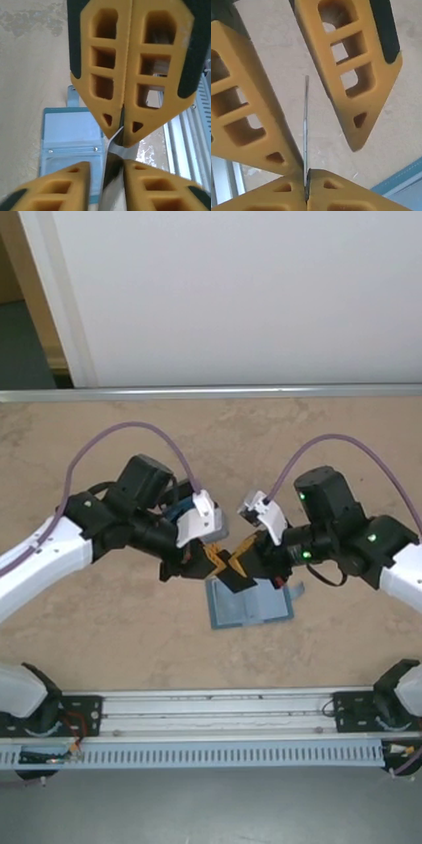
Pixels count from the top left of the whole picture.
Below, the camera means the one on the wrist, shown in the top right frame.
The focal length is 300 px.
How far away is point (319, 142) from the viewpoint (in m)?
0.34

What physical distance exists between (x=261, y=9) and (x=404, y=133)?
0.957 ft

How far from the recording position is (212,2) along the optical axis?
85mm

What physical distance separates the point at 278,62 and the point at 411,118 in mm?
188

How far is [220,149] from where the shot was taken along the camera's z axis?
0.10m

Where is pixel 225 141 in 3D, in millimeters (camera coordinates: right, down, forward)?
(-29, 11, 95)

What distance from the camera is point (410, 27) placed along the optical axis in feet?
1.15

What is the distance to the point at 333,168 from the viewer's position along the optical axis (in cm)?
32.2

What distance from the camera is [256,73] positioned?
0.309 feet

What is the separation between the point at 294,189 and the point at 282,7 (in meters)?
0.40

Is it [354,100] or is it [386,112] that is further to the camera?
[386,112]

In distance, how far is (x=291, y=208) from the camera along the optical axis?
0.07m

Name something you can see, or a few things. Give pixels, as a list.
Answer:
- credit card (306, 118)

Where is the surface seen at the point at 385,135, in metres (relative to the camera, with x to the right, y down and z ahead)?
(0.071, 0.030, 0.314)

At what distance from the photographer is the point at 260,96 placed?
9.0cm

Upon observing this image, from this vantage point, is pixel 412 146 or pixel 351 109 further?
pixel 412 146

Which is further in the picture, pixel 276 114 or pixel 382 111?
pixel 382 111

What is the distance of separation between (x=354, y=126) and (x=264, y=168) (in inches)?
1.31
